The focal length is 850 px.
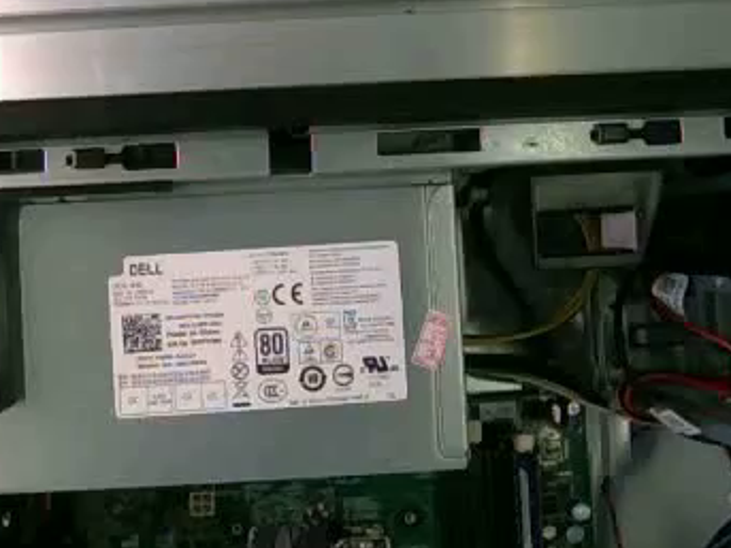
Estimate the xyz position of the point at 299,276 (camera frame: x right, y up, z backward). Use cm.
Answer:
(-1.8, 0.0, -22.3)

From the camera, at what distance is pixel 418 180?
0.227m

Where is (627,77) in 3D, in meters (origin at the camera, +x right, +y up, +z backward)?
(0.067, 0.051, -0.225)

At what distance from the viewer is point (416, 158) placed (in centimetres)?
21.8

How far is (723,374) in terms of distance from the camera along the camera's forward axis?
1.096 feet

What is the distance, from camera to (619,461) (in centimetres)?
39.6

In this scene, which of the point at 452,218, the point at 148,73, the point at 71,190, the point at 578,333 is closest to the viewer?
the point at 71,190

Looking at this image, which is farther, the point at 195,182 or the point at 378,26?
the point at 378,26

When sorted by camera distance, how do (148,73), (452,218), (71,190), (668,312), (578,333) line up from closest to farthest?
(71,190), (452,218), (668,312), (148,73), (578,333)

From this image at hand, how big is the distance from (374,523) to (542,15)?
0.240 metres

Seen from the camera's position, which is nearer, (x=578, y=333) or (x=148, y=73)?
(x=148, y=73)

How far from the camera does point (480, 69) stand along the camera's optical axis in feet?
1.289

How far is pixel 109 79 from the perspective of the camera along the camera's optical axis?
365 mm

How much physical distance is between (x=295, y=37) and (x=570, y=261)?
0.192 m

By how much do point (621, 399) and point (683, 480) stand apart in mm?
66

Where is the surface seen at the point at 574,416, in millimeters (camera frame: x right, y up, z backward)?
(89, -61, -384)

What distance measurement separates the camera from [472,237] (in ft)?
1.266

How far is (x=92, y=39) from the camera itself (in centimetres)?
36.2

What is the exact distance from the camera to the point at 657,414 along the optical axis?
0.325 meters

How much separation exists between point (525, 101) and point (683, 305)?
0.471ft

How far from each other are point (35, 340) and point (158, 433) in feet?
0.133

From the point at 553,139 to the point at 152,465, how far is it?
5.28 inches
